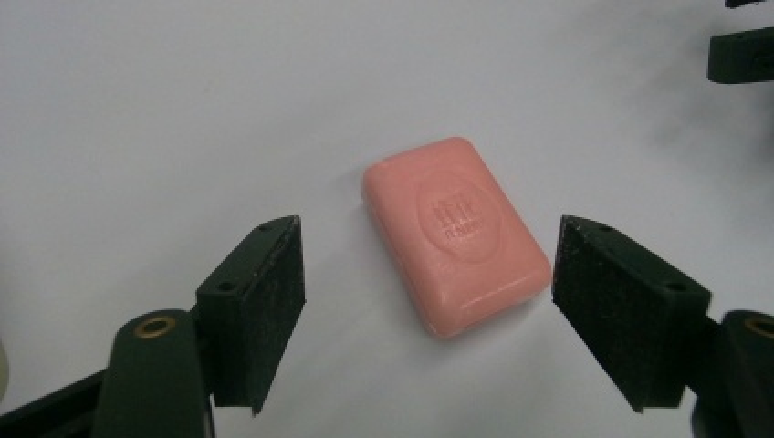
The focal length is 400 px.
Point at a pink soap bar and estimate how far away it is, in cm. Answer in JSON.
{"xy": [471, 261], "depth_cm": 15.0}
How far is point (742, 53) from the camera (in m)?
0.19
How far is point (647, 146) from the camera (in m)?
0.22
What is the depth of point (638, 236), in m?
0.19
